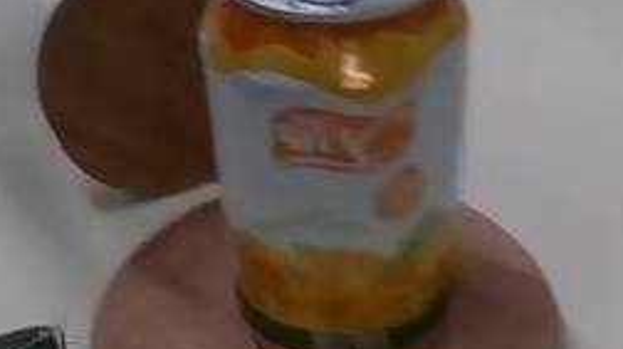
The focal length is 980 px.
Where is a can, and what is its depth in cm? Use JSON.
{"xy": [334, 30], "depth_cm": 21.3}
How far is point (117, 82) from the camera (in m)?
0.329
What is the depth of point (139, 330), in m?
0.302
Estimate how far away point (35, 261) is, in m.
0.344
